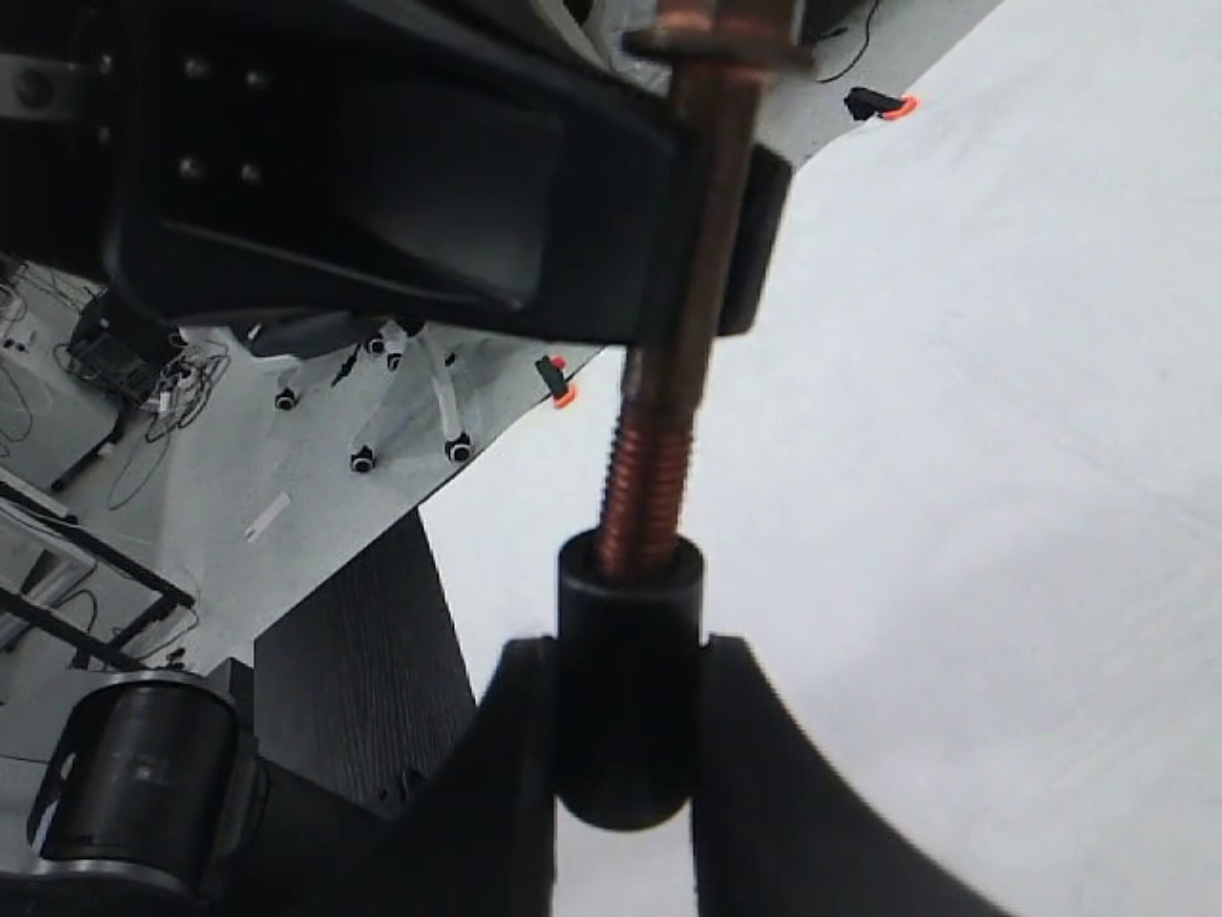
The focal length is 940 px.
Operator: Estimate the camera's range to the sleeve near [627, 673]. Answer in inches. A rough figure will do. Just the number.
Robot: 4
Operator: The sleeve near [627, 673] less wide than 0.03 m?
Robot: Yes.
